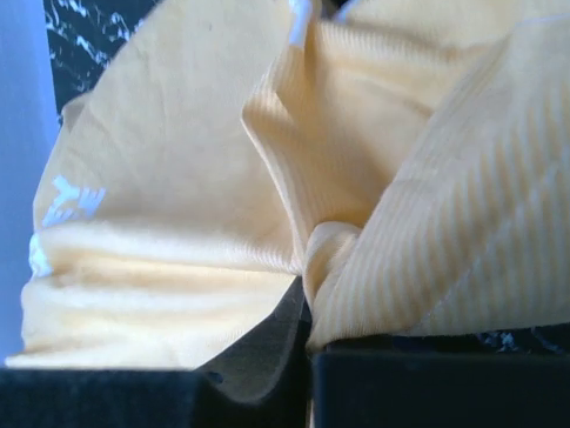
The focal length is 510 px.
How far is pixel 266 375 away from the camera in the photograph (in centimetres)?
7.5

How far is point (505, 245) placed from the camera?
127 mm

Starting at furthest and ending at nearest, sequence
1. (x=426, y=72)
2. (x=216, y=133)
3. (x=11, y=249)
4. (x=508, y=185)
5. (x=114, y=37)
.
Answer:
(x=11, y=249)
(x=114, y=37)
(x=216, y=133)
(x=426, y=72)
(x=508, y=185)

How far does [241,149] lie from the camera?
12.14 inches

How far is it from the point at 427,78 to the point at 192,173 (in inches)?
6.60

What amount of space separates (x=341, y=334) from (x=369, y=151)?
15.2cm

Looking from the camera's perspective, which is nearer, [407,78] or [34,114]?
[407,78]

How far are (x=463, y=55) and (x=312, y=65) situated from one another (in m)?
0.07

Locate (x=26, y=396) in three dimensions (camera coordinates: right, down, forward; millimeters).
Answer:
(-16, 12, 34)

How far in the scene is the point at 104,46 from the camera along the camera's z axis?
49.5cm

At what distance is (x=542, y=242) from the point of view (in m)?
0.13

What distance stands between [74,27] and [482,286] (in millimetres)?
511

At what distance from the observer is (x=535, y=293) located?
0.13 m

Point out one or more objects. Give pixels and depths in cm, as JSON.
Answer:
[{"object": "bunched fabric", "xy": [552, 149], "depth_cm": 12.6}]

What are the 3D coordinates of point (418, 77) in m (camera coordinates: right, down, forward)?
(0.058, -0.059, 0.216)

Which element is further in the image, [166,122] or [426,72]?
[166,122]

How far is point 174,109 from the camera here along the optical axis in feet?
1.14

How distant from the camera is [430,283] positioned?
0.12 metres
